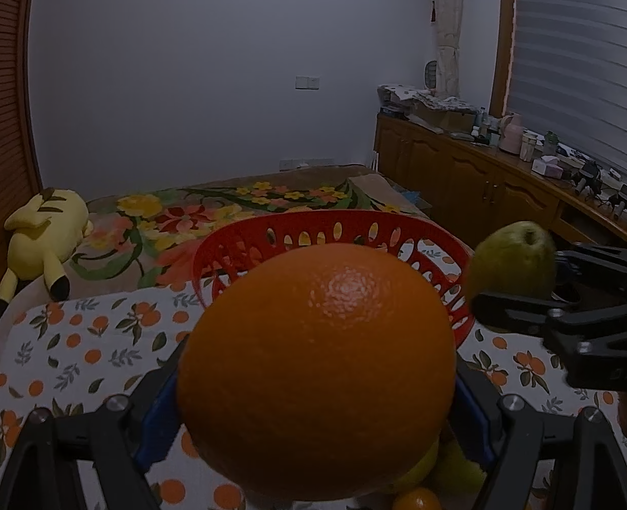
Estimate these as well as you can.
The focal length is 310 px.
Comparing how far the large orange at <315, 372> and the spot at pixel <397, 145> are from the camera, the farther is the spot at pixel <397, 145>.
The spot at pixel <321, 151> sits 2.26 m from the camera.
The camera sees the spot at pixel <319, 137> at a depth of 2.19 m.
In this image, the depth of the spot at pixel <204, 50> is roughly 1.55 m.
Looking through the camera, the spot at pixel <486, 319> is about 0.14 m away.
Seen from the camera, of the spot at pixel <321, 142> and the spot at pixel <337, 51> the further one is the spot at pixel <321, 142>.
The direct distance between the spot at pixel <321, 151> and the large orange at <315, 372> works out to 2.34 m.
